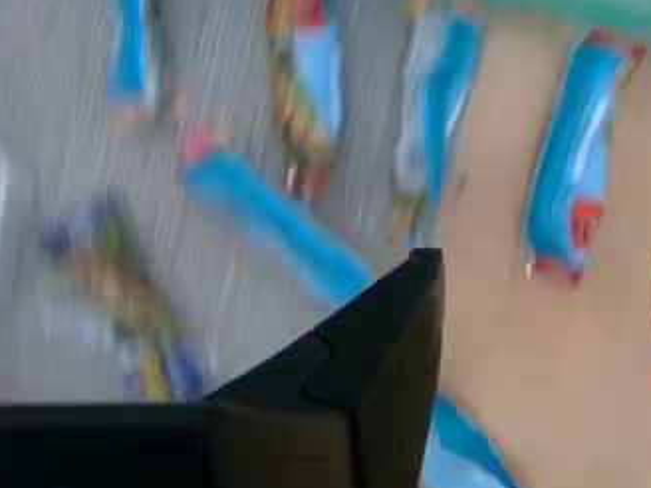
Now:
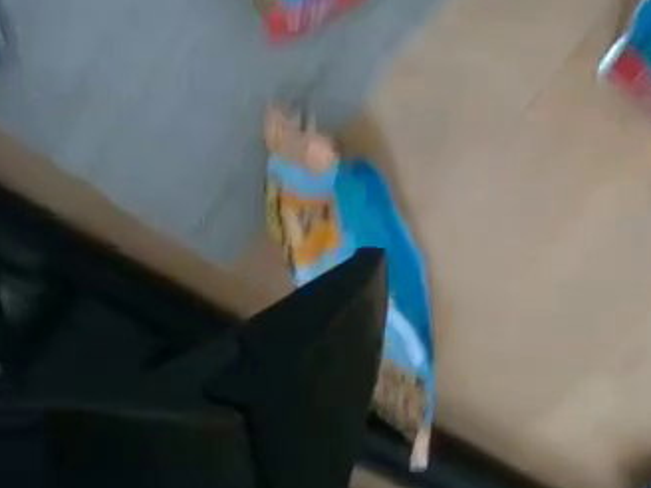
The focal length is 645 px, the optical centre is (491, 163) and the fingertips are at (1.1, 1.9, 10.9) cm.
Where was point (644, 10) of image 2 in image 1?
[527, 232]
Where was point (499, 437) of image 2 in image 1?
out of view
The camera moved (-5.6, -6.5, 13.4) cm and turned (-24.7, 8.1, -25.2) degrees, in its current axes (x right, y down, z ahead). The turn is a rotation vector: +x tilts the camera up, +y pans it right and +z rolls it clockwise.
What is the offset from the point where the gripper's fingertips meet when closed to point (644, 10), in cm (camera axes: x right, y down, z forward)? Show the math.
In image 1: (527, 232)
Lens distortion: small
Corrected for the turn = (527, 232) rotated by (24.7, -8.1, 25.2) degrees = (466, -57)
Disparity in x = 466 - 644 = -178 px
Pixels from centre = 466 - 491 = -25 px
Depth = (focal length · move right - pixels from centre · move ahead) / disparity = (645 · (-5.6) - (-25) · 13.4) / (-178) = (-3612 - (-335)) / (-178) = -3277 / (-178) = 18.4 cm
Right of the camera = (x - centre x) · depth / focal length = (644 - 491) · 18.4 / 645 = 4.4 cm
Down from the camera = (y - centre y) · depth / focal length = (10 - 163) · 18.4 / 645 = -4.4 cm
From the fingertips = (right, down, depth) - fingertips = (4.4, -4.4, 18.4) - (1.1, 1.9, 10.9) = (3.3, -6.3, 7.5) cm
Would closing now pinch that exact spot? no
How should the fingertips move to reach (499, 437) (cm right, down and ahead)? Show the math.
In image 1: out of view, so can't triangulate
Depth by eye ≈ 25.9 cm
Right of the camera = (x - centre x) · depth / focal length = (499 - 491) · 25.9 / 645 = 0.3 cm
Down from the camera = (y - centre y) · depth / focal length = (437 - 163) · 25.9 / 645 = 11.0 cm
From the fingertips = (right, down, depth) - fingertips = (0.3, 11.0, 25.9) - (1.1, 1.9, 10.9) = (-0.8, 9.1, 15.0) cm
Would closing now pinch that exact spot? no
